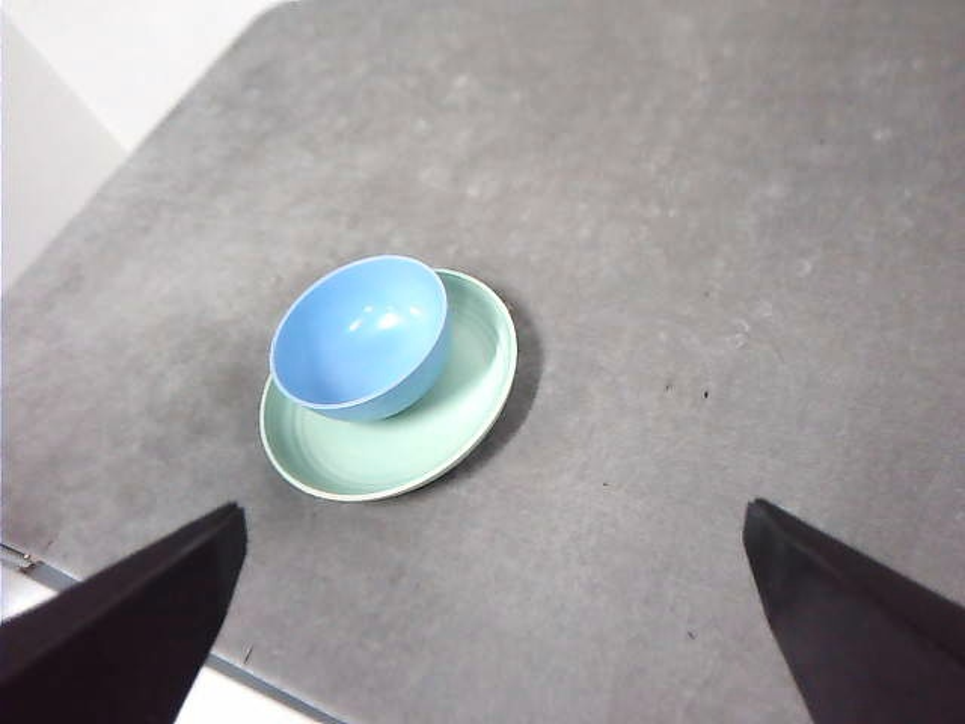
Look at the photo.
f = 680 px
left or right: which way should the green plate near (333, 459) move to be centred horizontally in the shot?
Right
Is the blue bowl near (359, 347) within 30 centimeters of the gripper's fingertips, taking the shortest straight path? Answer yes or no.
No
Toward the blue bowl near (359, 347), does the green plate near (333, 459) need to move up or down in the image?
Up
